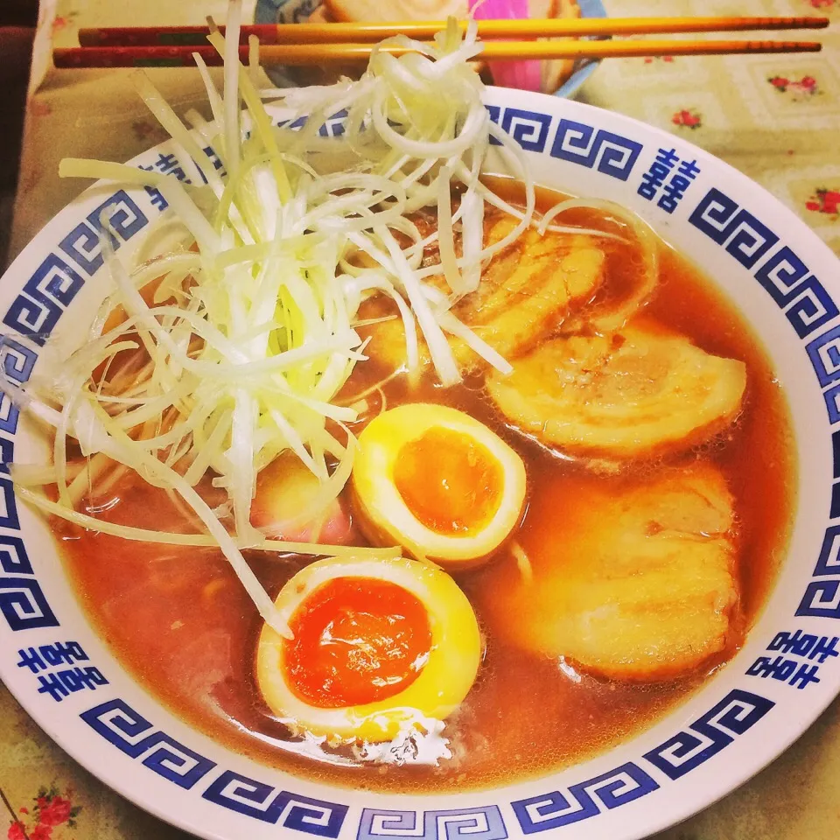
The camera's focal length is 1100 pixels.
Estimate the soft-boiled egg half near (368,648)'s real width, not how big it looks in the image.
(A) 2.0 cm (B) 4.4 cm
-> B
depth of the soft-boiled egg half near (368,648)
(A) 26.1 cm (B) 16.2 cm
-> A
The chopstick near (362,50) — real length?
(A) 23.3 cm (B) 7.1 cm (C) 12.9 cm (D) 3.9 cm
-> A
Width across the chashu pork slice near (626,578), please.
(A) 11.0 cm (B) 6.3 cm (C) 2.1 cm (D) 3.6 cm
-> B
